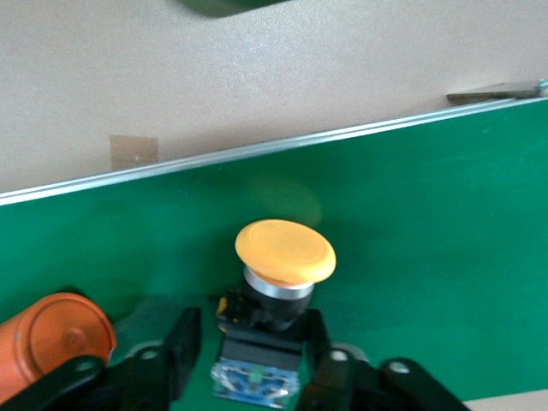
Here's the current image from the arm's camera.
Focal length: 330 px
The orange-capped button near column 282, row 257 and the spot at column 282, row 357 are 4.2 centimeters apart.
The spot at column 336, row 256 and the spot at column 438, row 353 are 7.5 centimeters apart.
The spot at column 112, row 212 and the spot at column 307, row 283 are 8.7 centimeters apart.
